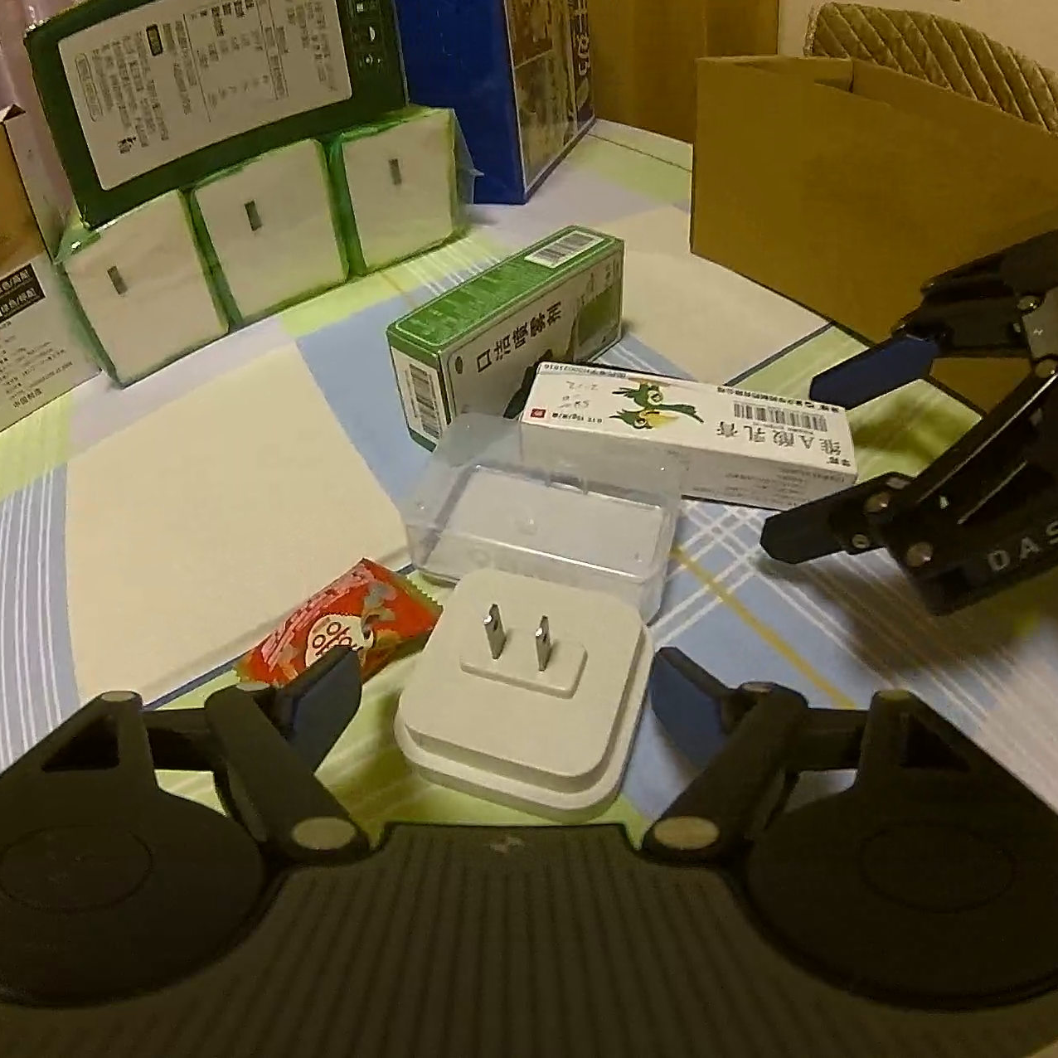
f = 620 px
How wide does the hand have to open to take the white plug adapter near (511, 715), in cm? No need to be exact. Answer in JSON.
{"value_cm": 6}
